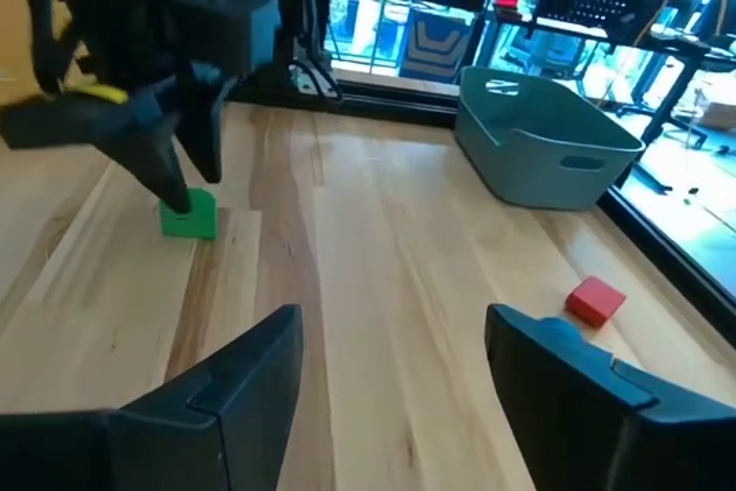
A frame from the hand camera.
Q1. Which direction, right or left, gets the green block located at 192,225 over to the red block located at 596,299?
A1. Right.

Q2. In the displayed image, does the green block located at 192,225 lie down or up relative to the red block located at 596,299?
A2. Up.

